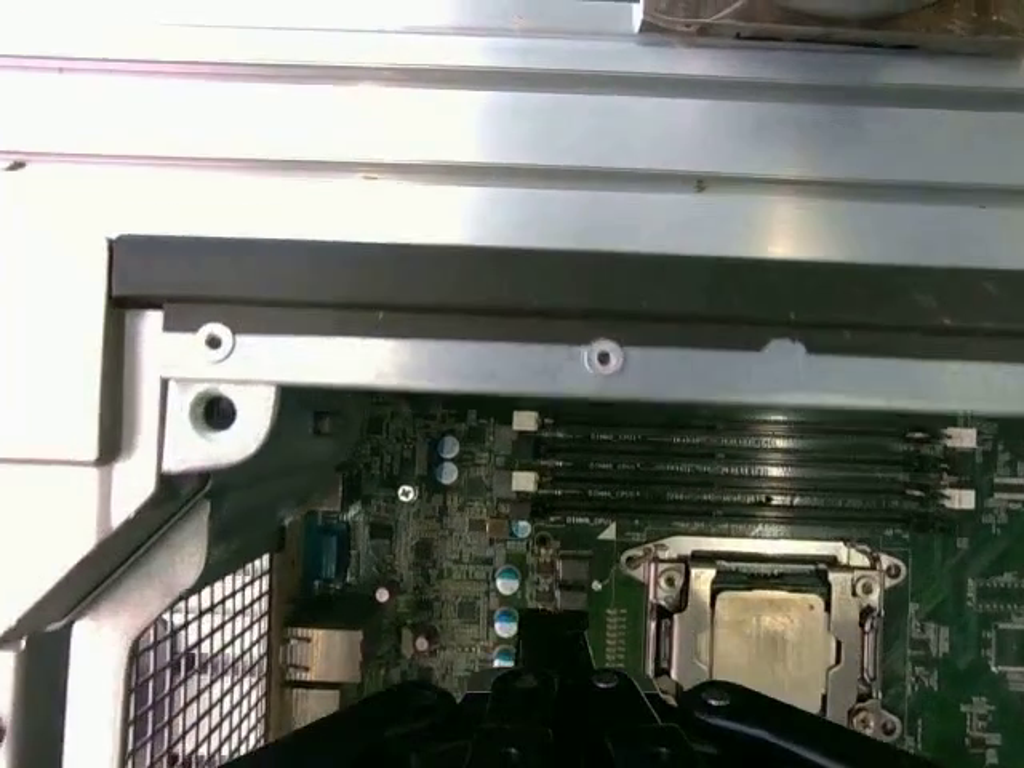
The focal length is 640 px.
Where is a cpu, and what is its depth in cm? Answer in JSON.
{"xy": [768, 632], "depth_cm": 21.8}
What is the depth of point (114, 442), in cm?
8.2
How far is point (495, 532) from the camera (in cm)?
22.5
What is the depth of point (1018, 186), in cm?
25.3
